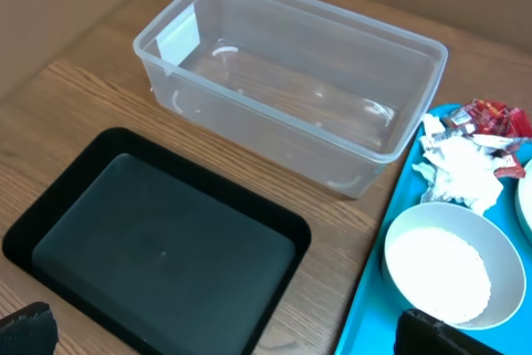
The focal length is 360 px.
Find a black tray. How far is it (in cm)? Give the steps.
Pixel: (155, 243)
Endpoints: (42, 194), (270, 315)
Size in the image = √((270 − 42)² + (315 − 194)²) = 258 px
True size ≈ 27.1 cm
Depth = focal length × true size ÷ size in the image = 360 × 27.1 ÷ 258 = 37.8 cm
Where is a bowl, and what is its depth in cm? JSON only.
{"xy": [450, 217], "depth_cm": 35.9}
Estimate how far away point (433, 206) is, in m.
0.355
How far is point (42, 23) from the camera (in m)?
0.505
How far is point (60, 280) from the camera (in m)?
0.379
